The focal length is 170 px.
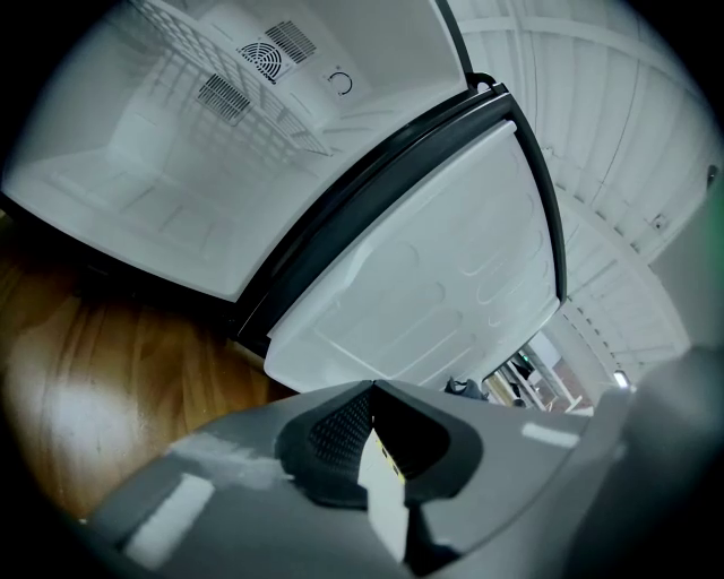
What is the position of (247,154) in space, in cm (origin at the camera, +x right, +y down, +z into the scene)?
(-21.8, -25.2, 21.4)

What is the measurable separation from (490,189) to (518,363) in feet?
9.81

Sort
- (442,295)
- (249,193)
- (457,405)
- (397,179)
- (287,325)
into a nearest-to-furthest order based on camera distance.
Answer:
1. (457,405)
2. (397,179)
3. (287,325)
4. (442,295)
5. (249,193)

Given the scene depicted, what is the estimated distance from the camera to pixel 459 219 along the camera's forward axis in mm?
161

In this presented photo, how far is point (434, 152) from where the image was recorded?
122mm

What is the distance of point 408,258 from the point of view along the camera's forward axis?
0.17 metres

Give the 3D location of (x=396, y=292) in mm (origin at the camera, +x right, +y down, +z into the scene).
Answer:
(31, -3, 188)

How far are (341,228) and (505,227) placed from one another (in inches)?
7.80

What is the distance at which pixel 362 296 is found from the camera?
0.18m

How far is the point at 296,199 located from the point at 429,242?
152 millimetres

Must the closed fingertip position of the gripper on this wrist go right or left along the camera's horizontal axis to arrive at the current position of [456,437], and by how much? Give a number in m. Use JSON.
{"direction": "right", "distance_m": 0.021}

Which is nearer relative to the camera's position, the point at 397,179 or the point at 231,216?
the point at 397,179

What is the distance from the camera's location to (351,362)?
224 mm

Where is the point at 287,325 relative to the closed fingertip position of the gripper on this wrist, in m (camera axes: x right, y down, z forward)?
(-0.087, -0.024, 0.046)

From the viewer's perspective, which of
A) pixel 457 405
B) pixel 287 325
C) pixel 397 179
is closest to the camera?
pixel 457 405

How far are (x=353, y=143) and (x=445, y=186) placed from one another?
112 millimetres

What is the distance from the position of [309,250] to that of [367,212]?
0.06m

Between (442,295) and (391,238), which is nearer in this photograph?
(391,238)

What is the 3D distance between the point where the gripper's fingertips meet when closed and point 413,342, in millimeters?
127

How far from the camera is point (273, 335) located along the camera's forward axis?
0.18 m

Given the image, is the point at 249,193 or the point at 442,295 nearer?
the point at 442,295

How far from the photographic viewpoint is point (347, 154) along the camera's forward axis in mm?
149

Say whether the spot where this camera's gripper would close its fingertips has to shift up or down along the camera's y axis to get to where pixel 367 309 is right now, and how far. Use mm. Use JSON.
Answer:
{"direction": "up", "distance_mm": 37}

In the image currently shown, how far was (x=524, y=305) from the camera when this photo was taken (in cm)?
23.5

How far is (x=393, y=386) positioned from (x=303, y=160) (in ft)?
1.00

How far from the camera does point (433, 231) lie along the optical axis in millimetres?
163

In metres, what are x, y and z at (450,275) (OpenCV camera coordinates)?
(0.096, -0.023, 0.189)
